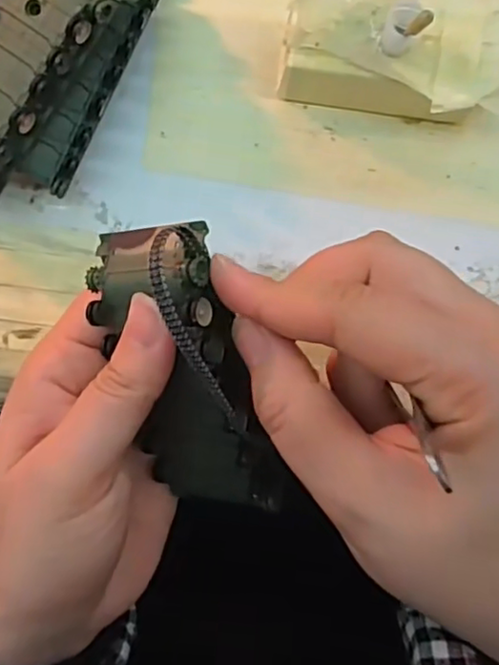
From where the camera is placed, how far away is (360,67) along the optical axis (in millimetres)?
223

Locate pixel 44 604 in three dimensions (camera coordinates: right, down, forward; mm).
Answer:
(-60, 78, 194)

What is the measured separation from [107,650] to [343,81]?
227 millimetres

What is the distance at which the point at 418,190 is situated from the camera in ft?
0.84

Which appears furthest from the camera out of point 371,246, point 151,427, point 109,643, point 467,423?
point 109,643

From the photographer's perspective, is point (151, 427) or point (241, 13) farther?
point (241, 13)

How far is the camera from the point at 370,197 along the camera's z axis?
256 millimetres

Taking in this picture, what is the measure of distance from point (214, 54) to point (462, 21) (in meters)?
0.10

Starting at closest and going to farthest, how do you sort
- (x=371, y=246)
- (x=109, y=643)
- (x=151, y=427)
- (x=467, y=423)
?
(x=467, y=423), (x=371, y=246), (x=151, y=427), (x=109, y=643)

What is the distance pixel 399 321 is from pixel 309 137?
0.410 ft

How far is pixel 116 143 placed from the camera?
254mm

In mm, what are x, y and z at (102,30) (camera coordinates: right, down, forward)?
(-54, -110, 218)

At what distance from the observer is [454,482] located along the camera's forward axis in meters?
0.16

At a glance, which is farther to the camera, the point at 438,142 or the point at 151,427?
the point at 438,142

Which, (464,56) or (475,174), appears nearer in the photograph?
(464,56)

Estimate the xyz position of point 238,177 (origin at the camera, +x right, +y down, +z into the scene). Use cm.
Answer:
(-0.5, -6.4, 25.5)

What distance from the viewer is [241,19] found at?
25.6cm

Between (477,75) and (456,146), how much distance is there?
37 mm

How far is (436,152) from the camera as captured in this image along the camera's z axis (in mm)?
257

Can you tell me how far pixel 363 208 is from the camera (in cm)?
25.6

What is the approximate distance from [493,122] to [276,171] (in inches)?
3.67

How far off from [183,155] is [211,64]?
1.61 inches

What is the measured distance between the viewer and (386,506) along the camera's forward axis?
16.5 cm
